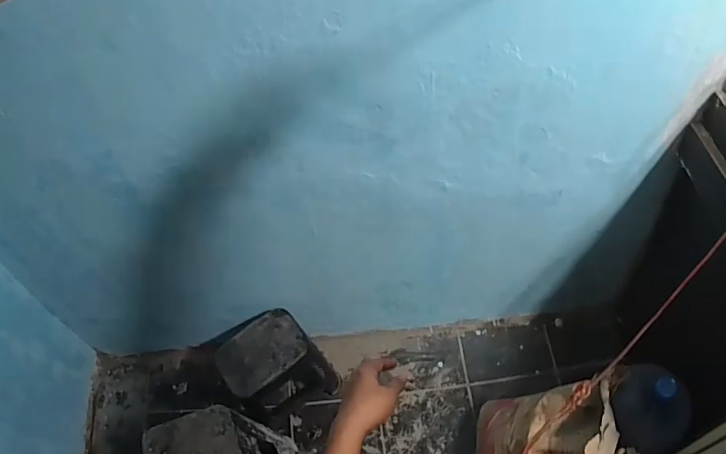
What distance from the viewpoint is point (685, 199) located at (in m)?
1.03

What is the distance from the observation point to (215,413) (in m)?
1.11

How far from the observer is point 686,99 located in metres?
0.90

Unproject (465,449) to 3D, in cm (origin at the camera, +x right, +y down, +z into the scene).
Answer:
(27.9, 67.0, 140.6)

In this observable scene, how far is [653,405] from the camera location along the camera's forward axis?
1.02 metres

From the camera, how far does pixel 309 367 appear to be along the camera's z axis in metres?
1.58

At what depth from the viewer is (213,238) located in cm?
127.6

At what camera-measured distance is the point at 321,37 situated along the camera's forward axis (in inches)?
33.46

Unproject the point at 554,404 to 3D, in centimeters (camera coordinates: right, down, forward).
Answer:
(46.2, 45.2, 115.0)

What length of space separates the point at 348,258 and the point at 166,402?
2.894 feet

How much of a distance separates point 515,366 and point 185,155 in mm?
1172

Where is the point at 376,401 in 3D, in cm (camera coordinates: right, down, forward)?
(0.8, 19.6, 55.9)

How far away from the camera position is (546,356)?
5.042 feet

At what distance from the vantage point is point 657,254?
1221 millimetres
